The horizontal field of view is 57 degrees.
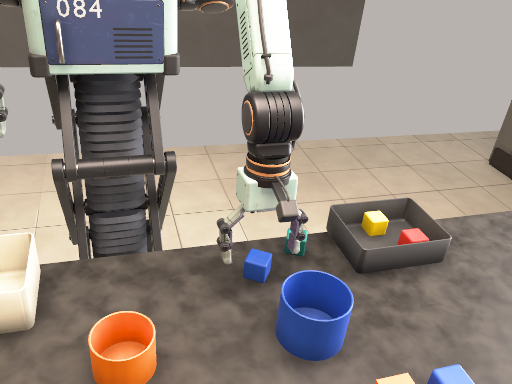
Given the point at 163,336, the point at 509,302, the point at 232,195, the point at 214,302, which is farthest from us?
the point at 232,195

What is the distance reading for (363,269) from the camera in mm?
807

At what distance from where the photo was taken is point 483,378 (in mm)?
649

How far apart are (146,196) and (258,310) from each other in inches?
24.85

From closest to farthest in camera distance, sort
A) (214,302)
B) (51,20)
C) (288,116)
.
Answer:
(288,116), (214,302), (51,20)

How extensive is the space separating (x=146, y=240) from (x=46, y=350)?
0.69m

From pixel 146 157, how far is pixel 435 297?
64.8 centimetres

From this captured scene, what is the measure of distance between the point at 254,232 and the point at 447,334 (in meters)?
1.73

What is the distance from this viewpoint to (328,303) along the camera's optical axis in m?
0.71

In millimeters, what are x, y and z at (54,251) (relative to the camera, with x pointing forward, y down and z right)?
(2160, 271, -918)

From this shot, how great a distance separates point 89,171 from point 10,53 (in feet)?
12.55

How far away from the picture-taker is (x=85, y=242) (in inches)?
46.87

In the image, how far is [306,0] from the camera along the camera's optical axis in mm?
4686

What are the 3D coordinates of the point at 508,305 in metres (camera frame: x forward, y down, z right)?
(0.780, 0.187, 0.415)

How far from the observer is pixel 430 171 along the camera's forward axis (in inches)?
125.46

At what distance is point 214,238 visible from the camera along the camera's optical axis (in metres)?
2.35

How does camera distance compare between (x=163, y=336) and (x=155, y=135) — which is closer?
(x=163, y=336)

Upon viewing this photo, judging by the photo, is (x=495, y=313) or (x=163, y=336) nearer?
(x=163, y=336)

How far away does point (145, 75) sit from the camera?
3.467 ft

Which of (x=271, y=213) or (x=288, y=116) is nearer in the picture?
(x=288, y=116)

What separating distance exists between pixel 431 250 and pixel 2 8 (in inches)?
169.15

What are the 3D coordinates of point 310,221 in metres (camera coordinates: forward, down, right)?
(2.550, 0.159, 0.293)

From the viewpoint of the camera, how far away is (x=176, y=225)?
7.916 ft
